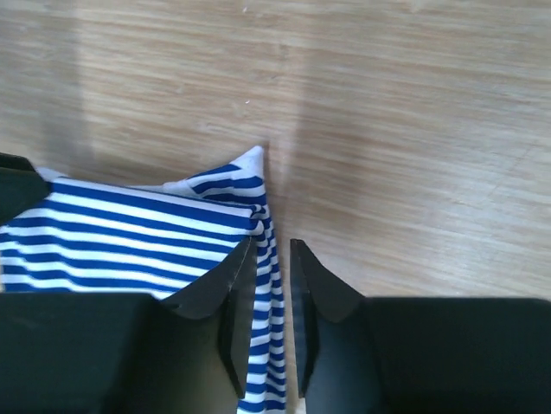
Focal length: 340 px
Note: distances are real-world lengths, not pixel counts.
<question>If I drew a straight line from the spot at pixel 368,129 to the spot at pixel 254,255, how long would it be?</question>
<answer>about 7.4 centimeters</answer>
<question>If I'm looking through this camera, how far away is the spot at pixel 254,255?</question>
<answer>about 12.0 centimeters</answer>
<question>Depth to the spot at pixel 148,213, please.</question>
<answer>about 16.2 centimeters</answer>
<question>Looking at this photo, what's the depth of the spot at pixel 495,191?</question>
<answer>about 13.7 centimeters</answer>
<question>depth from camera for the spot at pixel 368,129</question>
<answer>about 14.5 centimeters</answer>
<question>depth of the spot at pixel 422,250</question>
<answer>about 15.3 centimeters</answer>
<question>How far does the spot at pixel 169,255 lie from the point of view of this shot?</question>
<answer>about 16.9 centimeters</answer>
<question>Please tell me the depth of the spot at pixel 470,353 as seen from the camera.</question>
<answer>about 3.1 centimeters</answer>
